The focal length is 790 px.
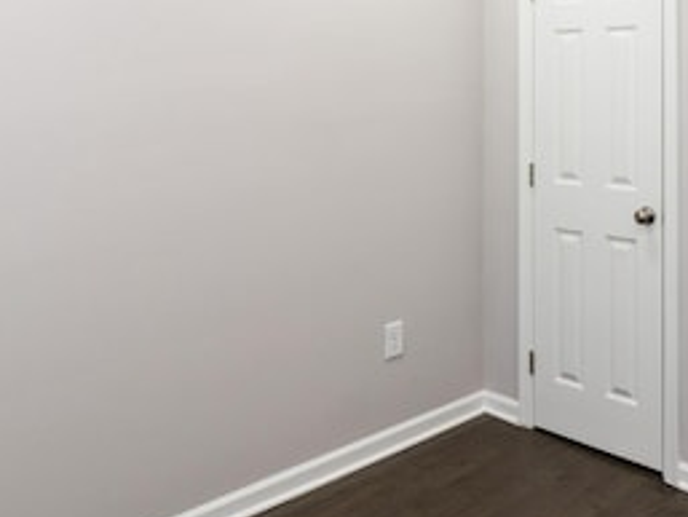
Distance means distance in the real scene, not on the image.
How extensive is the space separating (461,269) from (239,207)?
3.79 ft

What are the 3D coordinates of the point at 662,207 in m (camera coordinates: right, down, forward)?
(1.22, -0.18, 2.84)

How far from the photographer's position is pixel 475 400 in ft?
12.2

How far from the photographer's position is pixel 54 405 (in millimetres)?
2610

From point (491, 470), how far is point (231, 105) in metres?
1.72

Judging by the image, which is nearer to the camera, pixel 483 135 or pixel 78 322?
pixel 78 322

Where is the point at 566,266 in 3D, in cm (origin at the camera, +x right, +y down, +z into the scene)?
(95, 4, 329)

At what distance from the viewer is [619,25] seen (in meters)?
2.87

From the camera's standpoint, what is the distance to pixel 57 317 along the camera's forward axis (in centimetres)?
257

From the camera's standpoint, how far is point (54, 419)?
2.62 meters

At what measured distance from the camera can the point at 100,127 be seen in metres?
2.54

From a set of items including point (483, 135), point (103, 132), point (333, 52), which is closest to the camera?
point (103, 132)

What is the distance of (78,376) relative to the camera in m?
2.64

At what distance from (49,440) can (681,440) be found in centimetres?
211

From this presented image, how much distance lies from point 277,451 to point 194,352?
1.74 ft

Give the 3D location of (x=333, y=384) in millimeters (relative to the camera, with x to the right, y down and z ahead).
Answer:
(-11, 470, 3226)

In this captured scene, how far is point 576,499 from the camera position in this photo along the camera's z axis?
292 cm

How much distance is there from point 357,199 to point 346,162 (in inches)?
6.3

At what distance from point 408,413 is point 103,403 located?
1.28 meters

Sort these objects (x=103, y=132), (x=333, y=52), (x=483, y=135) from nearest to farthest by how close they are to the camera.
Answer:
1. (x=103, y=132)
2. (x=333, y=52)
3. (x=483, y=135)

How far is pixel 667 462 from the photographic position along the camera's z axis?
295cm

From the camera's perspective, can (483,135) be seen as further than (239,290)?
Yes
